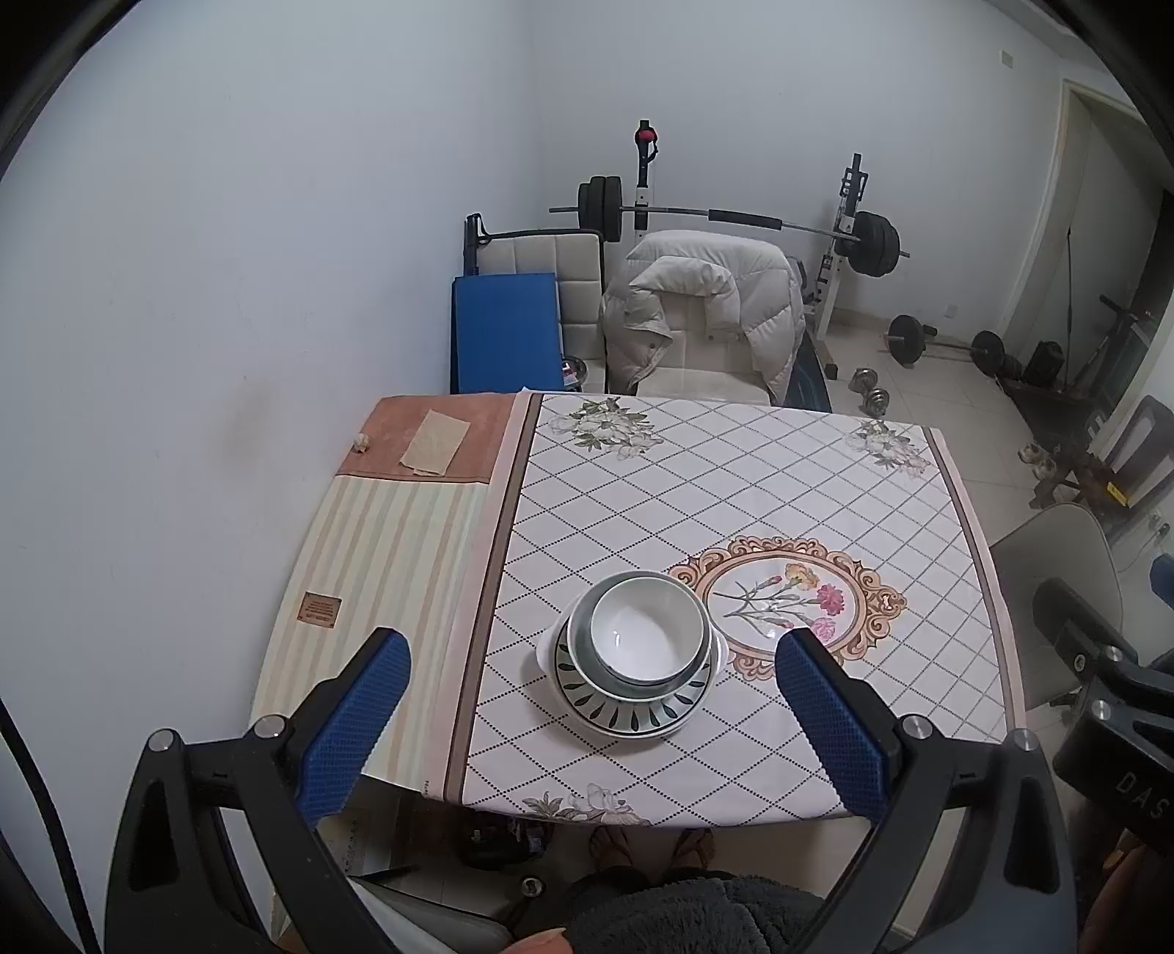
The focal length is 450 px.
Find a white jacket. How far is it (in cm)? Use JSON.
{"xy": [723, 293], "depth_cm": 113.2}
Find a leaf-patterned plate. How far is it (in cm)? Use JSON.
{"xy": [624, 709], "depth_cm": 45.0}
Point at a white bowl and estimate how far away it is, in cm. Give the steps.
Pixel: (640, 633)
Edges: (591, 636), (704, 623)
Apparent size = √((704 - 591)² + (636 - 623)²) = 114 px
Physical size ≈ 11.9 cm
Depth = focal length · physical size / apparent size = 450 · 11.9 / 114 = 47.0 cm
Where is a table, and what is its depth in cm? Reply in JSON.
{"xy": [734, 470], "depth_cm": 71.0}
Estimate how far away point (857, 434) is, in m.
0.753
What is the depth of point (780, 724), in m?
0.470
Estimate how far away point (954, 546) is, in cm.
59.3
